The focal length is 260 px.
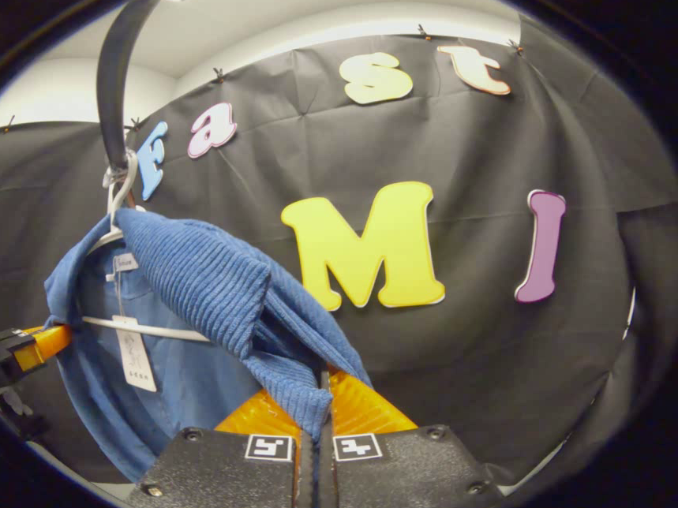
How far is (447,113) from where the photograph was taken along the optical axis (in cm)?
52.7

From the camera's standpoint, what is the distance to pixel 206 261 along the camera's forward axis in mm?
106

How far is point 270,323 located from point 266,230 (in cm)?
55.3

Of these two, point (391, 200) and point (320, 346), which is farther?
point (391, 200)

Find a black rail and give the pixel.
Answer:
(110, 80)

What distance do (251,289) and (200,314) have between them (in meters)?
0.029

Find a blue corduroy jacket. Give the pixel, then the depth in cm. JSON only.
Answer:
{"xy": [200, 284], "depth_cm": 10.1}

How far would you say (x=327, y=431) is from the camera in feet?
0.226

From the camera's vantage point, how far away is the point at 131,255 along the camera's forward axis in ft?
0.580

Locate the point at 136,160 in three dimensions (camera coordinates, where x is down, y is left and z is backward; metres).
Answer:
(-0.111, 0.196, -0.173)

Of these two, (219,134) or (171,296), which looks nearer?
(171,296)

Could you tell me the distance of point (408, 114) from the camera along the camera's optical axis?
0.561 metres

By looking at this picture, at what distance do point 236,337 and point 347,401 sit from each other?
58 mm

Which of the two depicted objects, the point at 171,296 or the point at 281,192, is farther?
the point at 281,192

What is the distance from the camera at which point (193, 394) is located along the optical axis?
6.23 inches

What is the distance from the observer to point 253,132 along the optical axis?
66.5 cm

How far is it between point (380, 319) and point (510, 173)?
51.1 cm

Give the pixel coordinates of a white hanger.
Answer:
(160, 332)

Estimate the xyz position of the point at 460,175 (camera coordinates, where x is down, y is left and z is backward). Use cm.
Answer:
(-21.0, -28.8, -51.9)

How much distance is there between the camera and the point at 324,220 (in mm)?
585
